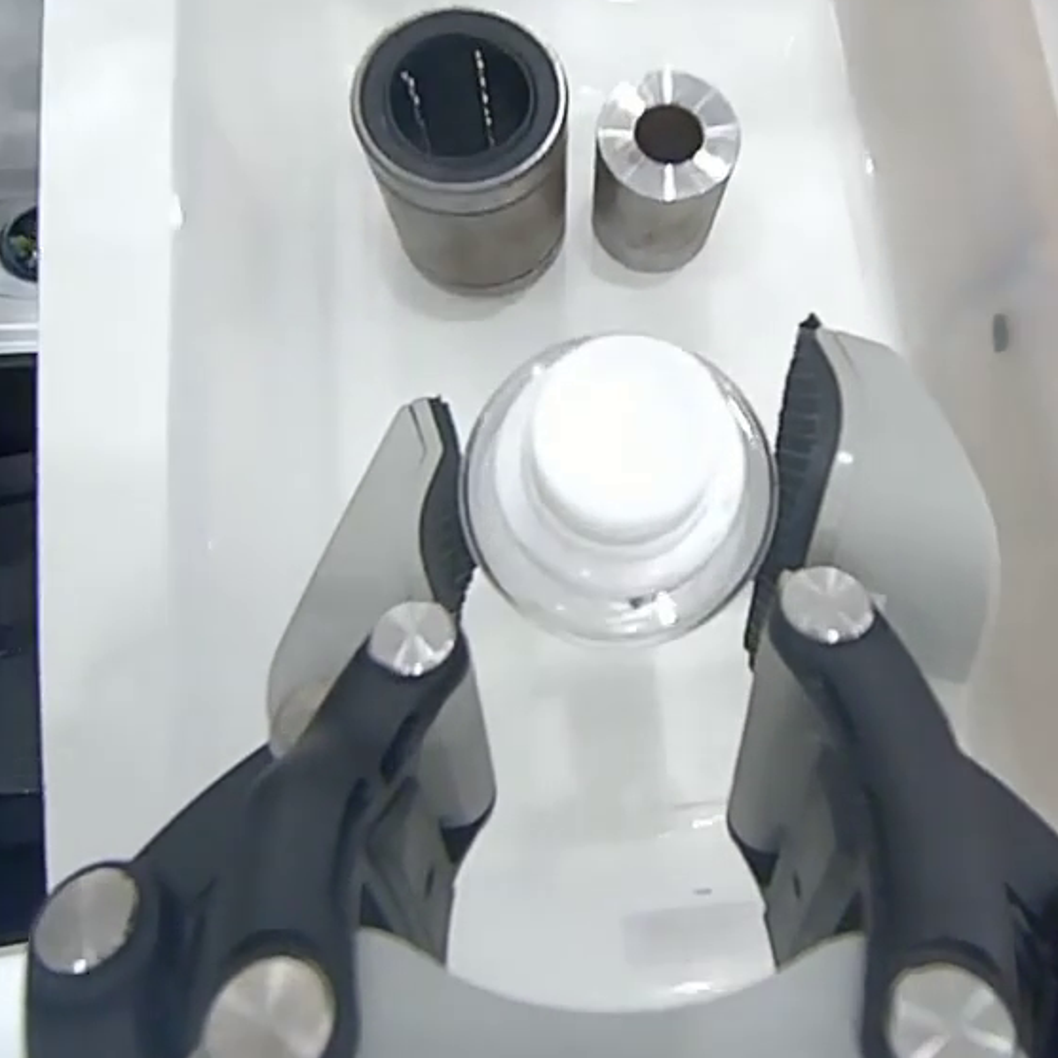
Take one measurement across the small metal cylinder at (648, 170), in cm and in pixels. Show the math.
Actual size ~ 3.5 cm
Edge pixels: (596, 167), (733, 176)
Size in pixels = sqrt((733 - 596)**2 + (176 - 167)**2) = 137 px
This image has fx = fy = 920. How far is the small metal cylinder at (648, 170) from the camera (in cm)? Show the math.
Depth = focal length * actual size / size in pixels = 920 * 3.5 / 137 = 23.5 cm
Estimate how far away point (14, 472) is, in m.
0.560
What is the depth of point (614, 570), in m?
0.106
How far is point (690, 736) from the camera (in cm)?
25.1
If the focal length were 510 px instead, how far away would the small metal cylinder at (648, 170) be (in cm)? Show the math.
Depth = focal length * actual size / size in pixels = 510 * 3.5 / 137 = 13.0 cm
